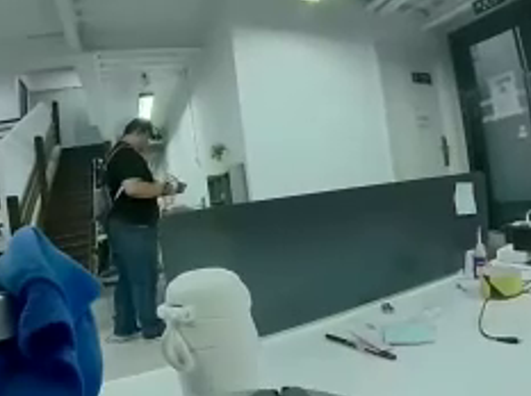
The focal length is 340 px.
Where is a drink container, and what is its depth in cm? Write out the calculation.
Pixel: (208, 331)
Opposite edges: (160, 344), (254, 324)
Size in the image = √((254 − 160)² + (344 − 324)²) = 96 px
Physical size ≈ 7.1 cm
Depth = focal length × physical size ÷ size in the image = 340 × 7.1 ÷ 96 = 25.1 cm
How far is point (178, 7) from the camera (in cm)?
282.1
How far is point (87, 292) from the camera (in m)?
0.226
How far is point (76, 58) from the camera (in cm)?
298.9
